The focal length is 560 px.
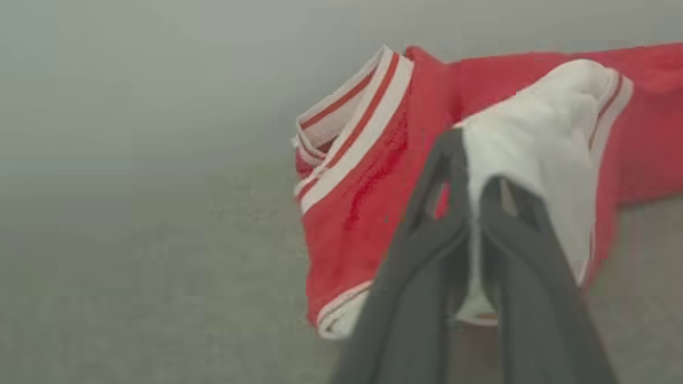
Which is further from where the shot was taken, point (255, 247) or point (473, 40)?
point (473, 40)

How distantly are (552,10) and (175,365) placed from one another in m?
0.40

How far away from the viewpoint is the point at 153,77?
501 millimetres

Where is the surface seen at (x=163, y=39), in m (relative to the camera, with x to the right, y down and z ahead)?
(-0.138, -0.122, 0.477)

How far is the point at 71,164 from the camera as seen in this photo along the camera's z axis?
0.56 m

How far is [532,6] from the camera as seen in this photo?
462mm

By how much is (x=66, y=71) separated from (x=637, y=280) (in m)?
0.45

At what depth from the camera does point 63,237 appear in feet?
1.09

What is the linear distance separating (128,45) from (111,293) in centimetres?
25.6

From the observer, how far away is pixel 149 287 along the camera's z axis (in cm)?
29.0

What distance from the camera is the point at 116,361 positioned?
0.859 feet

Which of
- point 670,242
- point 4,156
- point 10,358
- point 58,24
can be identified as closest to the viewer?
point 670,242

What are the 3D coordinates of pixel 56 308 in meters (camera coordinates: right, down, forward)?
(-0.121, 0.049, 0.293)

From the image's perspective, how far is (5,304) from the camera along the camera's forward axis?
303 millimetres

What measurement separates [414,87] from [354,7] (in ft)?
0.70

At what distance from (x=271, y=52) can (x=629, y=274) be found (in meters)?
0.35

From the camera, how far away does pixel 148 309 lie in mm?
280

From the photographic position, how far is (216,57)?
1.607 feet

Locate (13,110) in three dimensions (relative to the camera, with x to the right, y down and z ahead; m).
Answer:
(-0.259, -0.069, 0.521)

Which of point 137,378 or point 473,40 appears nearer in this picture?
point 137,378

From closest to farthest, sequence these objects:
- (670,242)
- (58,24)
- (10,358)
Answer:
(670,242)
(10,358)
(58,24)
